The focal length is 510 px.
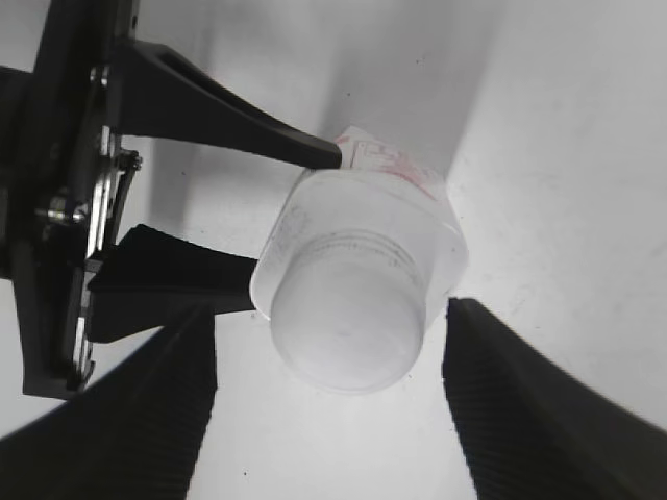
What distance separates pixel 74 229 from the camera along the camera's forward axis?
0.536ft

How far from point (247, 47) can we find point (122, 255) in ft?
0.372

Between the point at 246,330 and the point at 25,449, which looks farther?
the point at 246,330

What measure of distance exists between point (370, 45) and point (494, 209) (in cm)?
9.4

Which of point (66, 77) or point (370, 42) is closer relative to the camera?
point (66, 77)

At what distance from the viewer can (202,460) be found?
0.315m

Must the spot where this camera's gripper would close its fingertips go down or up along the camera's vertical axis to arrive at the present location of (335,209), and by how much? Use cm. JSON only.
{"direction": "up", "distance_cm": 3.1}

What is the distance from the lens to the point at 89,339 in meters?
0.160

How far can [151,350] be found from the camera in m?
0.093

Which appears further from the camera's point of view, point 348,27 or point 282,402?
point 282,402

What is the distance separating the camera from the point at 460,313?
0.108m

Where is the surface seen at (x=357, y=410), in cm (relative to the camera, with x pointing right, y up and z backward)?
(1.2, -10.0, -28.6)

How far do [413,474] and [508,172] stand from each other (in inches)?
7.05

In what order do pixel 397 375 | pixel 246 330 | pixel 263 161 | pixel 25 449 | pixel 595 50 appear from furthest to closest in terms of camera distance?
pixel 246 330 > pixel 263 161 > pixel 595 50 > pixel 397 375 > pixel 25 449

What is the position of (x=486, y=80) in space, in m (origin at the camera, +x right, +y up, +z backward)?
(0.065, 0.065, -0.223)

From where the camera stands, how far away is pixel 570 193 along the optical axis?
23.2 cm

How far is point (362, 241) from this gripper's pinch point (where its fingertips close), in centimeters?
2.6

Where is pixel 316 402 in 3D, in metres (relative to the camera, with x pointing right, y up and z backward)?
(-0.011, -0.097, -0.288)

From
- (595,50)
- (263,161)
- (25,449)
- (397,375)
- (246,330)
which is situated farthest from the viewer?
(246,330)

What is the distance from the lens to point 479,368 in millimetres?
97

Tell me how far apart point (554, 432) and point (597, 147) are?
188 mm

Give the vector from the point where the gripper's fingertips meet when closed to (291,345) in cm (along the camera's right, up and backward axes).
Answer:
(-1.0, -0.3, -0.6)

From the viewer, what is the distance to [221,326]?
0.927ft

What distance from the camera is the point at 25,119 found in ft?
0.441

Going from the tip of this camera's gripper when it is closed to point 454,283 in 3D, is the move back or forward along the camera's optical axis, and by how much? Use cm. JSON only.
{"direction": "forward", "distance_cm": 3.2}

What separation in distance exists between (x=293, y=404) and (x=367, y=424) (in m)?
0.043

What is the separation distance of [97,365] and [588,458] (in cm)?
30.3
